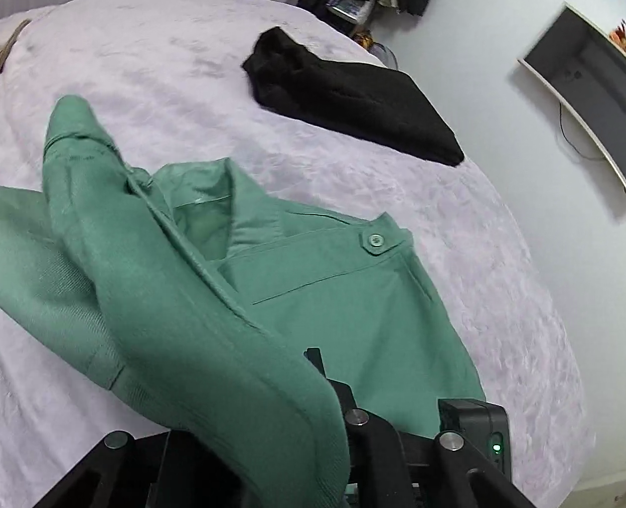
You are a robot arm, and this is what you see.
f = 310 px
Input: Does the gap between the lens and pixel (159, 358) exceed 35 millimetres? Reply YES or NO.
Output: YES
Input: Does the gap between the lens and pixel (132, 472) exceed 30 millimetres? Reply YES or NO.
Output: YES
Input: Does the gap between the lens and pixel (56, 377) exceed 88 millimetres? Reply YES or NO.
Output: YES
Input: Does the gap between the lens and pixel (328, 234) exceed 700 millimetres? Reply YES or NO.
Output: NO
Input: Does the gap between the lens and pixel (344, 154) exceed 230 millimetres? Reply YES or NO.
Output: YES
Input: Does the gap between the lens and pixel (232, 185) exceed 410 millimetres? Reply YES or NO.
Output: NO
